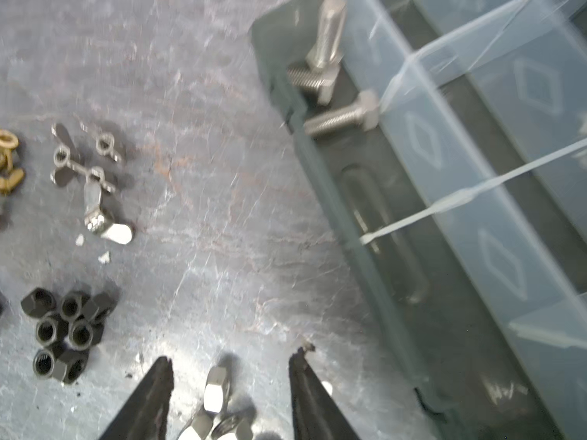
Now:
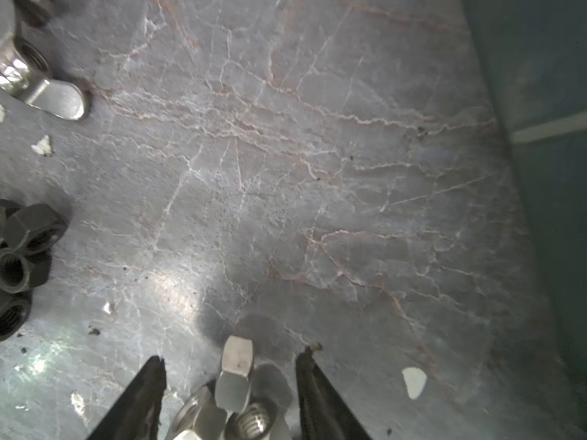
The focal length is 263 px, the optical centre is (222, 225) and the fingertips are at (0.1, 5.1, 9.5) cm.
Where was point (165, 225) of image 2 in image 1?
[175, 301]
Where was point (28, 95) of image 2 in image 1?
[102, 232]
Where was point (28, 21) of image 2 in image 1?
[104, 193]
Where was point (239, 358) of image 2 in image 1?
[218, 377]
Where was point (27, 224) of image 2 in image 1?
[98, 304]
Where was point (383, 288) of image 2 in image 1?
[300, 331]
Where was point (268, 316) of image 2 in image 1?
[237, 355]
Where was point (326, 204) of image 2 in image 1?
[264, 284]
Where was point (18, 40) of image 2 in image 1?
[101, 205]
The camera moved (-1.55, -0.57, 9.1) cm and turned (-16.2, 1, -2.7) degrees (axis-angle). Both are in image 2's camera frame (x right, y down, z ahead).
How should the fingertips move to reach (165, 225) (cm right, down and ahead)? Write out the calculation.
Same point in image 1: (175, 301)
Lens distortion: small
Corrected for the turn = (175, 301) rotated by (16.2, -1, 2.7) degrees = (170, 222)
Parallax in x = 170 - 165 = 5 px, too small to triangulate
Estimated depth ≈ 12.0 cm
Right of the camera = (x - centre x) · depth / focal length = (165 - 222) · 12.0 / 263 = -2.6 cm
Down from the camera = (y - centre y) · depth / focal length = (225 - 225) · 12.0 / 263 = 0.0 cm
Offset = (right, down, depth) - fingertips = (-2.6, 0.0, 12.0) - (0.1, 5.1, 9.5) = (-2.7, -5.1, 2.5) cm
Is that point where the fingertips would close? no
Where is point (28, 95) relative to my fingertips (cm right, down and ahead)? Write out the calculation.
Same point in image 1: (102, 232)
Lens distortion: small
Corrected for the turn = (102, 232) rotated by (16.2, -1, 2.7) degrees = (93, 150)
Parallax in x = 93 - 28 = 65 px
Pixels from centre = 93 - 222 = -129 px
Depth = (focal length · move right - pixels from centre · move ahead) / parallax = (263 · (-1.55) - (-129) · 9.1) / 65 = (-407.65 - (-1173.9)) / 65 = 766.25 / 65 = 11.8 cm
Right of the camera ≈ -8.8 cm
Down from the camera ≈ -5.4 cm
Offset = (right, down, depth) - fingertips = (-8.8, -5.4, 11.8) - (0.1, 5.1, 9.5) = (-8.9, -10.5, 2.3) cm
Is that point where the fingertips would close? no
